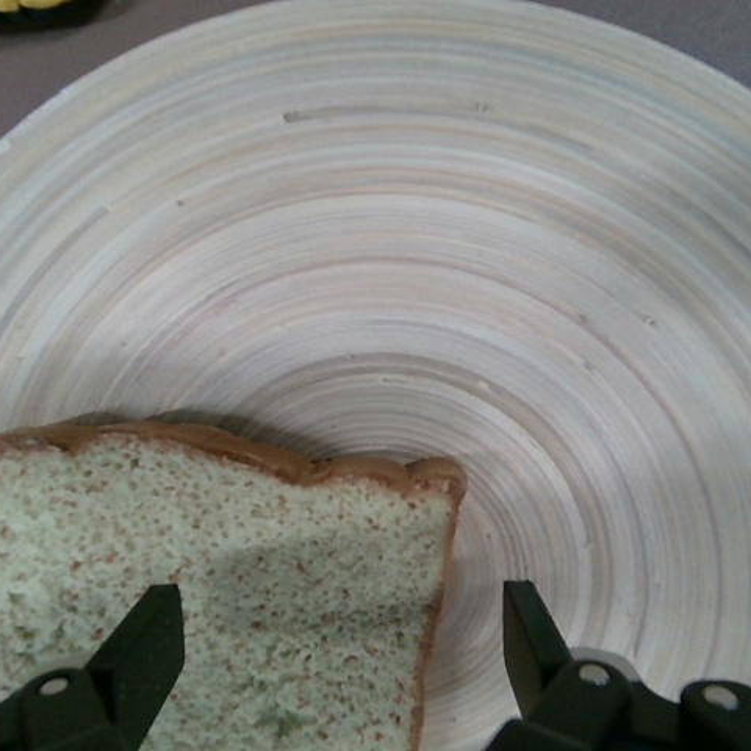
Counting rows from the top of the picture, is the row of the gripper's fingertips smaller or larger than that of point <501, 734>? smaller
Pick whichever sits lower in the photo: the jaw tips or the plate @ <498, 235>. the jaw tips
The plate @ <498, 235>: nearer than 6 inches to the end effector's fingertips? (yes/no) yes
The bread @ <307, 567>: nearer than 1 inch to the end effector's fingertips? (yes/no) yes
